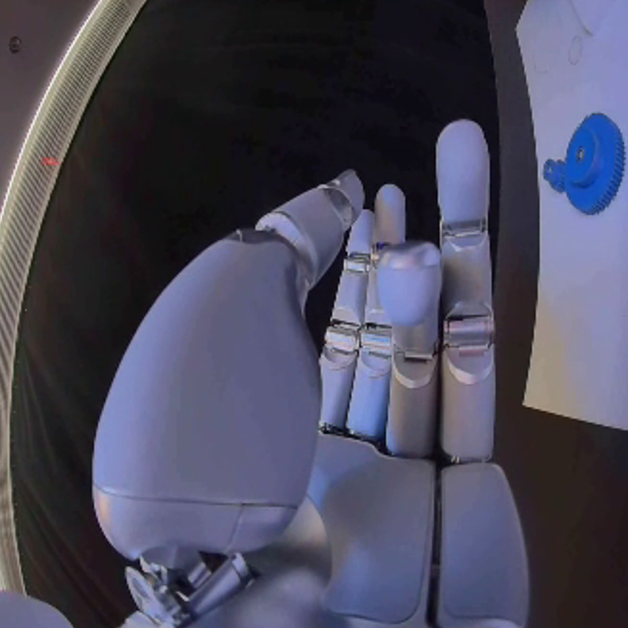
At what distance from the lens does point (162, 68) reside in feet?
2.48

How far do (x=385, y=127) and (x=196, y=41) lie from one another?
2.645 ft

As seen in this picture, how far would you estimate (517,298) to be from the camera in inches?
9.18

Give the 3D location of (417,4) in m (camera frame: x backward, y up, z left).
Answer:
(-0.613, 0.841, -0.383)

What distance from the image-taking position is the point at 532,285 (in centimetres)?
20.8

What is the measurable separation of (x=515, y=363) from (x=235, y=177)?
0.71 meters

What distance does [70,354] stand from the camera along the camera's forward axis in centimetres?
73.9

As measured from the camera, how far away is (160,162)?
2.365ft

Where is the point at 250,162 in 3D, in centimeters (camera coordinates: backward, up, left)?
(-67.0, 33.9, 17.6)

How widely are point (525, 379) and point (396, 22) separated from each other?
918 mm

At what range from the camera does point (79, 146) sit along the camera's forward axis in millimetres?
811

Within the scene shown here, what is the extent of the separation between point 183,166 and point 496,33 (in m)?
0.84

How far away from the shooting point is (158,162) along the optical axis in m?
0.72

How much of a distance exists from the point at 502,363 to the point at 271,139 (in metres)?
0.69

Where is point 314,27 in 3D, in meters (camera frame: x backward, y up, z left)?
(-0.665, 0.759, -0.013)

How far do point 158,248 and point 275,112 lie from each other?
1.590ft

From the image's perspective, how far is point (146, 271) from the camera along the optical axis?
704 mm

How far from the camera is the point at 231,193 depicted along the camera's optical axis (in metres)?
0.67
